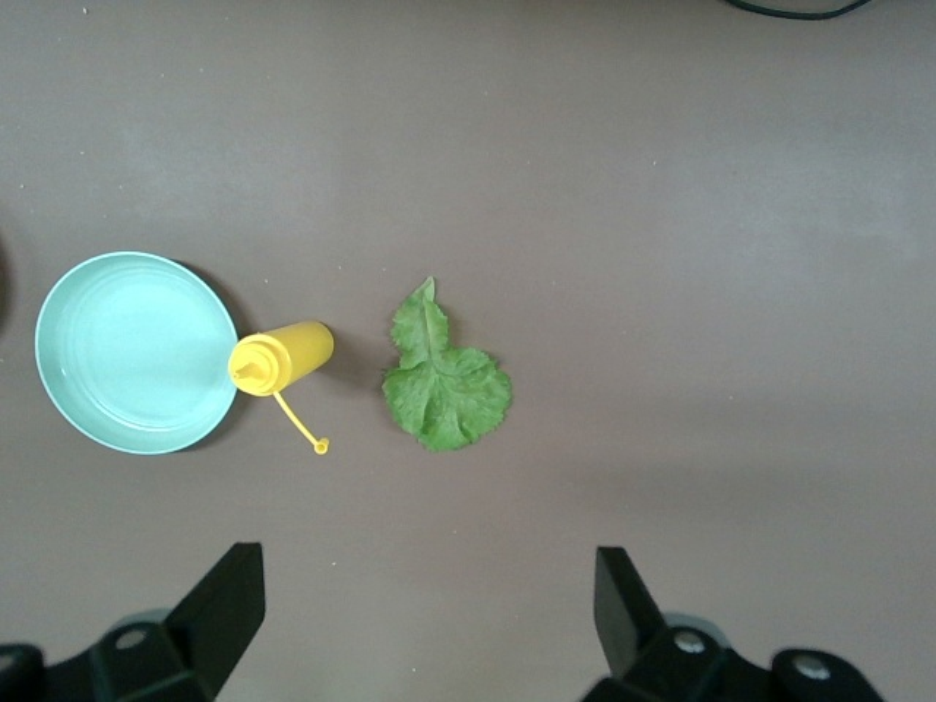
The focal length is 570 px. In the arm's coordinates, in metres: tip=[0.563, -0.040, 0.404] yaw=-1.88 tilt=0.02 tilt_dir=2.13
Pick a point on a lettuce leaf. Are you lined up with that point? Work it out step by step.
Lettuce leaf: at (442, 383)
Going straight down, the gripper lands at: (461, 362)
Error right in the image ≈ -0.019 m
Error up in the image ≈ -0.022 m
Image right, in the arm's axes = (cos(yaw), sin(yaw)) = (cos(-1.88), sin(-1.88)) = (-0.304, -0.953)
Image up, in the arm's axes = (-sin(yaw), cos(yaw)) = (0.953, -0.304)
Move = error right × image right + error up × image up = -0.019 × (-0.304, -0.953) + (-0.022) × (0.953, -0.304) = (-0.015, 0.025) m
Target = tip + move = (0.563, -0.040) + (-0.015, 0.025) = (0.548, -0.015) m
Distance to move = √((-0.015)² + 0.025²) = 0.029 m
Lined up (within 0.02 m)? 0.029 ≥ 0.02, so no
